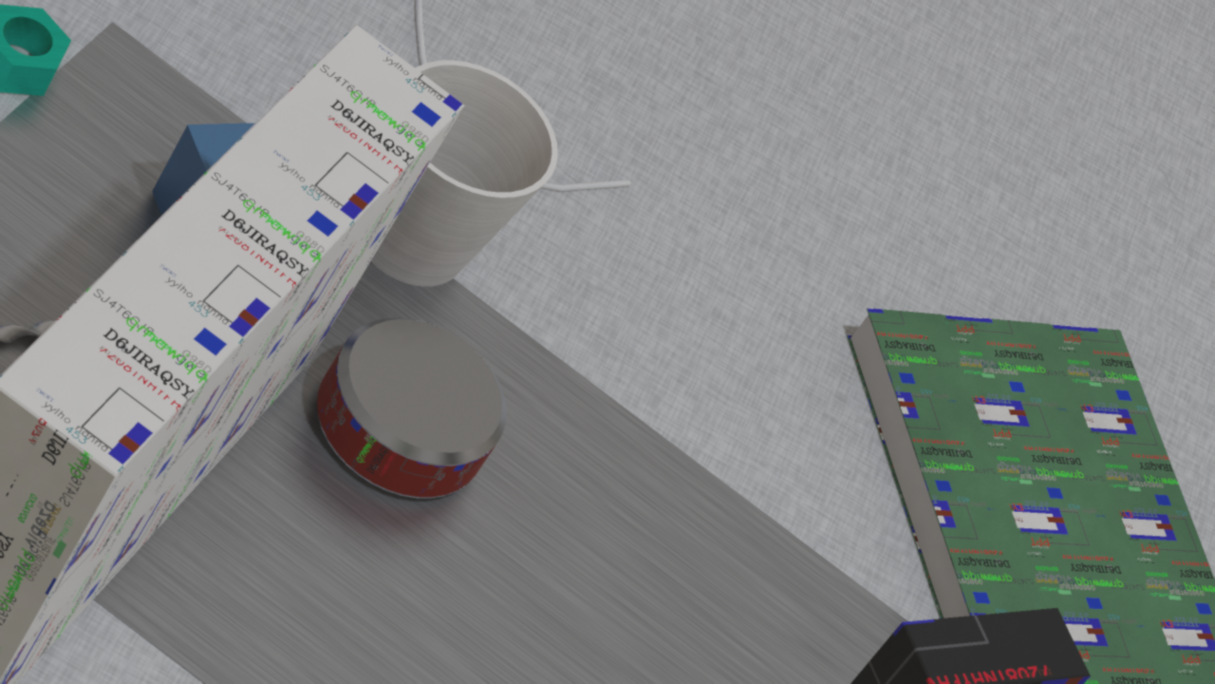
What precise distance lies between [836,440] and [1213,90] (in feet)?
1.432

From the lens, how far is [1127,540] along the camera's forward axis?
2.020 m

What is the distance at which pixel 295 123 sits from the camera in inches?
67.25

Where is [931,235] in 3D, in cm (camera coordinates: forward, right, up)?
(213.9, 17.3, 5.7)

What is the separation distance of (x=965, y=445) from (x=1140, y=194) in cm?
28.5

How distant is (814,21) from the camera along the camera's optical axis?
2.208 metres

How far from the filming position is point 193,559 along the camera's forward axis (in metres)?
1.789

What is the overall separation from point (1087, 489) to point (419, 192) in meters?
0.386

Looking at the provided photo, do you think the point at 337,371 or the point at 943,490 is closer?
the point at 337,371

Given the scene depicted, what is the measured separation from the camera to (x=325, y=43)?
2032 mm

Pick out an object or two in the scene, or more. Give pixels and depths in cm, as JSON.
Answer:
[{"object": "can", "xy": [411, 408], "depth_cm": 185.3}, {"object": "cup", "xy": [479, 171], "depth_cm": 196.7}]

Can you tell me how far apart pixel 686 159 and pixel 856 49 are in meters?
0.163

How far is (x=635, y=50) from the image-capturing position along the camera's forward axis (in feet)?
6.985

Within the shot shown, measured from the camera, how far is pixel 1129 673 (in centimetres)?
196.1

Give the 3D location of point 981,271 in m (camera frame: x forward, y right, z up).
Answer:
(2.137, 0.199, 0.038)

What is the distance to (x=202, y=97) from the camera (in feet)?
6.464

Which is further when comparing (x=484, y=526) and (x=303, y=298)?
(x=484, y=526)
